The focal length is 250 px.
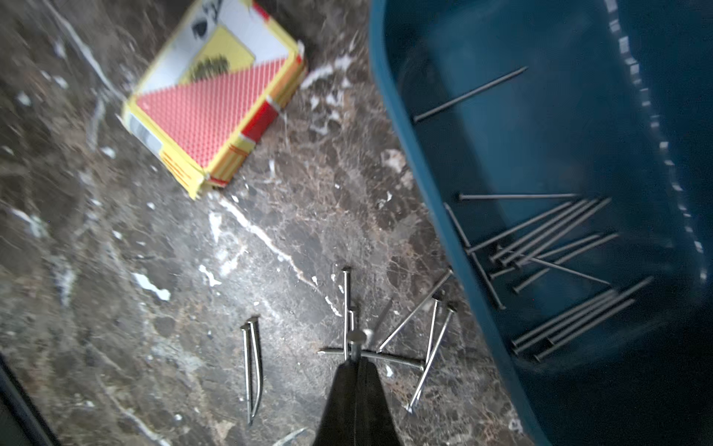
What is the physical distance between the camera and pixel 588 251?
0.16m

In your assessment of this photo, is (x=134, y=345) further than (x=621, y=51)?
Yes

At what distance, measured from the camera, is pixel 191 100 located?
150 millimetres

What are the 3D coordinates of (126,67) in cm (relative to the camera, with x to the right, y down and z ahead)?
(-15.4, -10.2, 17.0)

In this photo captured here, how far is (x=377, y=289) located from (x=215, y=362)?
0.430 ft

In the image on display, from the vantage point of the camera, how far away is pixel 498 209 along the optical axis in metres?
0.16

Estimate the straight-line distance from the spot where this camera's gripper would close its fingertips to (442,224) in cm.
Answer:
6.4

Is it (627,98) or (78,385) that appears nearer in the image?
(627,98)

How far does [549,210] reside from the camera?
0.16 metres

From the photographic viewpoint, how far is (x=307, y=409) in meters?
0.18

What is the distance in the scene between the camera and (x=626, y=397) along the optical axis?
13.8 cm

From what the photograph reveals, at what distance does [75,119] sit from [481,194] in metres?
0.28

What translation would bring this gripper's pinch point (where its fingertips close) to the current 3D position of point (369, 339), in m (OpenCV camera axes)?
(0.011, 0.022, 0.081)

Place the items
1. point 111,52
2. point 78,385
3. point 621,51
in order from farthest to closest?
point 78,385, point 111,52, point 621,51

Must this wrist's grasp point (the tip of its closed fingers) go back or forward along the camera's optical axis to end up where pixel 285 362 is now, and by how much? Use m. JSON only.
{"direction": "forward", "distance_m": 0.086}

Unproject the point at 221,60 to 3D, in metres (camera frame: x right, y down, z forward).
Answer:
(-0.078, -0.092, 0.147)

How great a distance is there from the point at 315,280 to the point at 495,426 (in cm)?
16.0

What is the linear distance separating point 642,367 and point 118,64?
37.7cm

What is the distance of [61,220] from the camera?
182mm

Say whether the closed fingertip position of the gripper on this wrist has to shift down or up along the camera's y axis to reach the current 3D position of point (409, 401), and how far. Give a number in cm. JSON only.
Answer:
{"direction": "down", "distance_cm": 6.4}

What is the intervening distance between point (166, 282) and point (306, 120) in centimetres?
14.8

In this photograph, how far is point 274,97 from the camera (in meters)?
0.15

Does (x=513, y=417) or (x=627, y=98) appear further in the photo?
(x=513, y=417)

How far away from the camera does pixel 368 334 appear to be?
176mm

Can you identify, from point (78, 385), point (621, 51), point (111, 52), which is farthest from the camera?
point (78, 385)

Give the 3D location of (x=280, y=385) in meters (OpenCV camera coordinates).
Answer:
(-0.053, 0.107, 0.184)

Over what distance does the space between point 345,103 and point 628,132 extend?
174 millimetres
